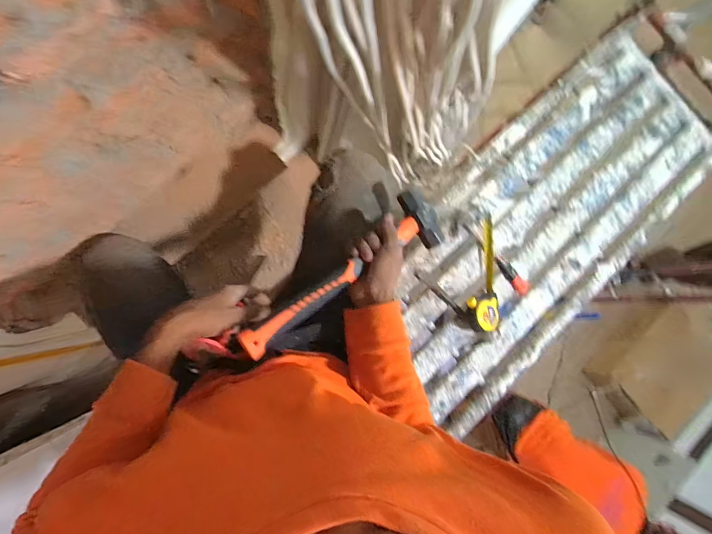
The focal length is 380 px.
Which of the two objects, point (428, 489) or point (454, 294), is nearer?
point (428, 489)

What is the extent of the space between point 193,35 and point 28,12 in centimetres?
22.5

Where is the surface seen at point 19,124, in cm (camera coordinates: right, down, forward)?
(-40.2, -17.0, 45.4)

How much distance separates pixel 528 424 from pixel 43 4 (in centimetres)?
194.5

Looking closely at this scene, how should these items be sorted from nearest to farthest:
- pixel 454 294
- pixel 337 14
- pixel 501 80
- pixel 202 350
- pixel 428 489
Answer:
pixel 428 489 → pixel 337 14 → pixel 202 350 → pixel 454 294 → pixel 501 80

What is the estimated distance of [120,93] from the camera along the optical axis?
0.55m

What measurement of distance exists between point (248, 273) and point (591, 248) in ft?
3.10

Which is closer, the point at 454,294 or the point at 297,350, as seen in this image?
the point at 297,350

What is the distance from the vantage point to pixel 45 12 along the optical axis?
377 millimetres

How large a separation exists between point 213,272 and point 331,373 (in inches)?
24.22

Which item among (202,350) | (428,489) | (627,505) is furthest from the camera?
(627,505)

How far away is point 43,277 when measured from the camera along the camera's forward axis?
0.72 metres

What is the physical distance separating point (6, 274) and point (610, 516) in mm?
2119

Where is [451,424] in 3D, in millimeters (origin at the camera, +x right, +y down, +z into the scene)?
(235, 386, 932)

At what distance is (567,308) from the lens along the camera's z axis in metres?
1.02

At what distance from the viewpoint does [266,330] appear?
0.49 meters

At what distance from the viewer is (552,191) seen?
1.03 metres

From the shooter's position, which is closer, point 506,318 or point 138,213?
point 138,213

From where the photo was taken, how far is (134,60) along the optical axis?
527mm

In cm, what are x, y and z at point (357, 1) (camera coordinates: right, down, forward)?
(0.1, -25.7, 36.9)

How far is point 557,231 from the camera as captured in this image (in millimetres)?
1031

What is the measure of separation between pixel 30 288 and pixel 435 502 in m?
0.81

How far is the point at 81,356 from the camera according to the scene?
101.1 centimetres
